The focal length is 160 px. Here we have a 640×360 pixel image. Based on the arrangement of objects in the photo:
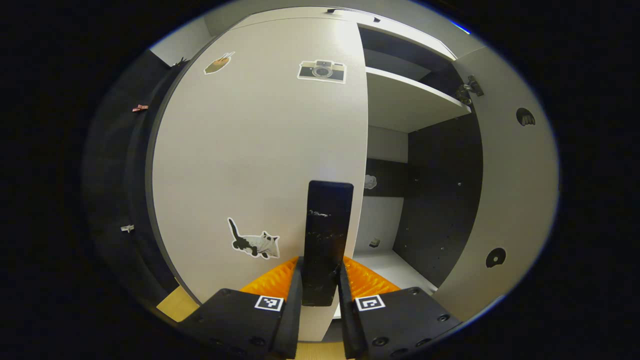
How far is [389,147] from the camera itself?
1.414 ft

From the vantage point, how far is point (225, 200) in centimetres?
13.4

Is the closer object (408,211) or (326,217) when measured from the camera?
(326,217)

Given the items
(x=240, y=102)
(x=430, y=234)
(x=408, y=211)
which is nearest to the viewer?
(x=240, y=102)

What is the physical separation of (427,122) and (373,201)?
0.290 m

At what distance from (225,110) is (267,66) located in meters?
0.074

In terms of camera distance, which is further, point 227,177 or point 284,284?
point 227,177

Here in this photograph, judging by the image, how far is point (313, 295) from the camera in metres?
0.109

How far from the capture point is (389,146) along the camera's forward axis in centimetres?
43.1

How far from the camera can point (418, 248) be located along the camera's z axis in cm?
33.3

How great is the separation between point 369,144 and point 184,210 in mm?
446

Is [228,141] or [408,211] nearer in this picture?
[228,141]

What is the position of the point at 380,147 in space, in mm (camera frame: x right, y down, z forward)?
(177, -111, 430)

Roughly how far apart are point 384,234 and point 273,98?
19.53 inches

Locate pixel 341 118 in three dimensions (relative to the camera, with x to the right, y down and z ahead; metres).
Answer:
(0.021, -0.066, 0.136)

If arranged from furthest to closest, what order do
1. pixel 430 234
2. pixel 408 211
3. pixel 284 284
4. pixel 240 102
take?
pixel 408 211
pixel 430 234
pixel 240 102
pixel 284 284

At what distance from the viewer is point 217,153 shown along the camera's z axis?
13.1cm

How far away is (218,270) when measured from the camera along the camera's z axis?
0.139 m

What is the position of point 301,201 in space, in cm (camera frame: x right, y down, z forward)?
(-1.6, 2.0, 13.8)

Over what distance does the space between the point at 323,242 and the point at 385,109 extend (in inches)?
12.89

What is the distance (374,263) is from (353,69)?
0.492 metres

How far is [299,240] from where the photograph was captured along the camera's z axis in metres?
0.140

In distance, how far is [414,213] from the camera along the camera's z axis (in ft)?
1.255
